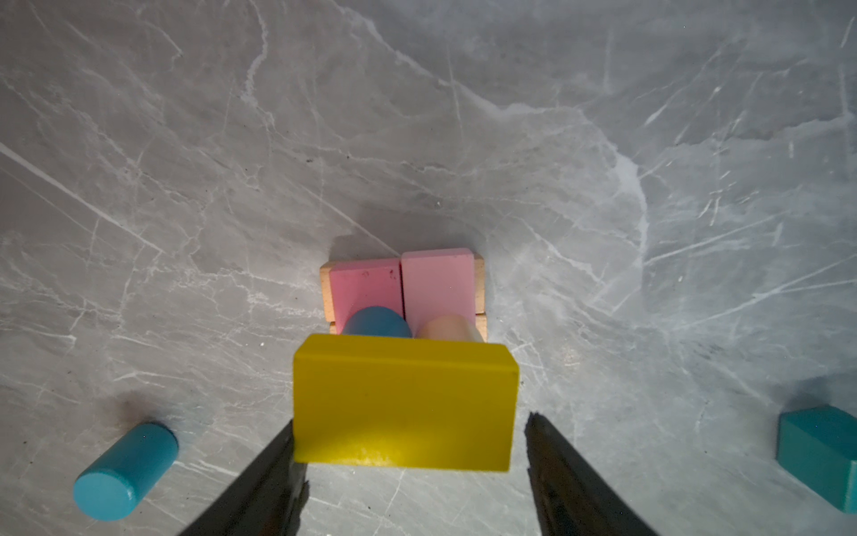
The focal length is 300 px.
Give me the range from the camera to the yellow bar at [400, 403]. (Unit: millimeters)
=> Depth: 81 millimeters.
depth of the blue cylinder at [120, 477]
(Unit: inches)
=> 5.6 inches or so.
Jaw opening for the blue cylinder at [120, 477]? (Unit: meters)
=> Just about 0.028 meters.
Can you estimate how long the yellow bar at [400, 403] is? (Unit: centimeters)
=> close to 5.9 centimeters
